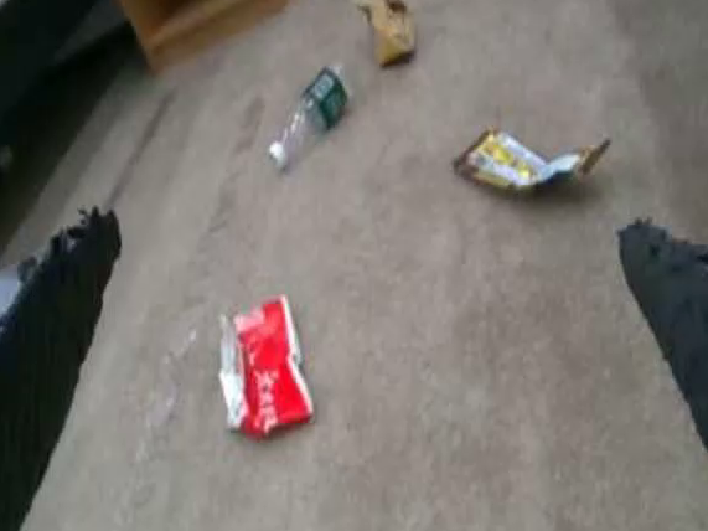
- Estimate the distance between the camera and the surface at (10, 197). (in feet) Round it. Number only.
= 5
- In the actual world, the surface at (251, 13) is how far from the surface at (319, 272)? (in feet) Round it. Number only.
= 3
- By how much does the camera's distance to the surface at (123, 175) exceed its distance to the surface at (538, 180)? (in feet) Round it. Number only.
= 2
